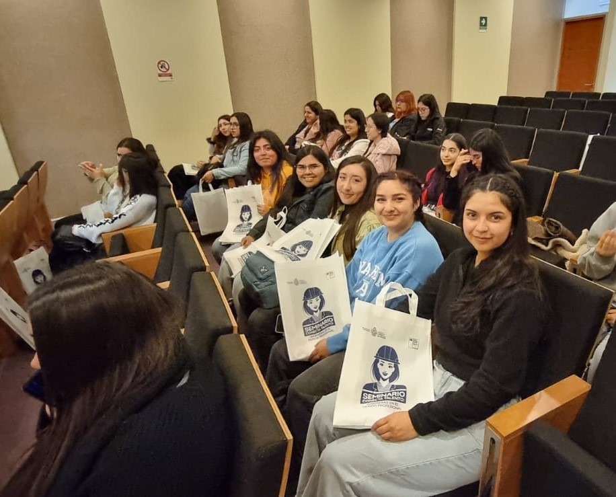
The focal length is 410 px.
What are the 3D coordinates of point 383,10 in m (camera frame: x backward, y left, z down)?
(-5.87, -1.09, -3.43)

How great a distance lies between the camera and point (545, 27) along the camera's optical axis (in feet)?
25.6

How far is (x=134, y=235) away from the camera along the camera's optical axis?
2525 millimetres

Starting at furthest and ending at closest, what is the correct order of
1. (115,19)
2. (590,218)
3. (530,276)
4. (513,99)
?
1. (513,99)
2. (115,19)
3. (590,218)
4. (530,276)

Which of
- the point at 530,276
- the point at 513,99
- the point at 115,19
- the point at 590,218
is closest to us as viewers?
the point at 530,276

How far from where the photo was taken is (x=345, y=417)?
46.3 inches

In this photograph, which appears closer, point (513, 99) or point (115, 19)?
point (115, 19)

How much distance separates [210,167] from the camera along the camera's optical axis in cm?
381

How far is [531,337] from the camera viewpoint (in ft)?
3.49

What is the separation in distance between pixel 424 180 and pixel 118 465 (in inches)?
112

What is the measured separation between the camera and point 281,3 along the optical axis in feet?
17.5

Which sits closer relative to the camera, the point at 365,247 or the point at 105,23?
the point at 365,247

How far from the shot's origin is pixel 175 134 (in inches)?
198

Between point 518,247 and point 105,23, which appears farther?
point 105,23

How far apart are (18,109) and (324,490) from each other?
202 inches

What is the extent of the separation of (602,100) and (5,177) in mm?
6931

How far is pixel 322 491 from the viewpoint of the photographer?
1.12m

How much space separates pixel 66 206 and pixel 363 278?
4.66 m

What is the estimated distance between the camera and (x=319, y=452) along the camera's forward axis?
1257 mm

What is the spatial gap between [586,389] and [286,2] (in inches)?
225

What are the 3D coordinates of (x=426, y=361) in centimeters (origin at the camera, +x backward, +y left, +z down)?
(-121, -35, 34)

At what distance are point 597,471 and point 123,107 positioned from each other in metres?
5.33

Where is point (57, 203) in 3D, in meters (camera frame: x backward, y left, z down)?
(-4.95, 3.04, -0.55)
